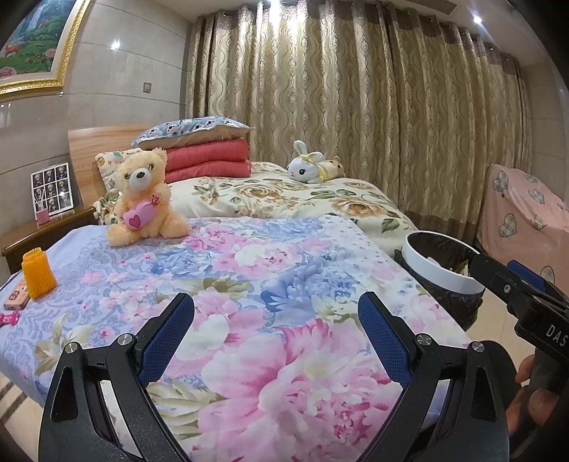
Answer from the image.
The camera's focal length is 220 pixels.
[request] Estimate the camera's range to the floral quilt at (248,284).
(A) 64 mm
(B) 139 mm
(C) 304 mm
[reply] (C) 304 mm
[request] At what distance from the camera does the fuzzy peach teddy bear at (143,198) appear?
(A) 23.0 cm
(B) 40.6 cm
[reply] (B) 40.6 cm
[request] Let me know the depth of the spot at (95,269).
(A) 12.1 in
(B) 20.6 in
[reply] (A) 12.1 in
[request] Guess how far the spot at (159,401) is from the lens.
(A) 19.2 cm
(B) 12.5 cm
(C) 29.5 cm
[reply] (B) 12.5 cm
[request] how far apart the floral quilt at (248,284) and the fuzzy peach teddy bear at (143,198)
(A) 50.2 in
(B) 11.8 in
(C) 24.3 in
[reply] (B) 11.8 in
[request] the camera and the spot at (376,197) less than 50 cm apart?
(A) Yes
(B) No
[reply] (B) No
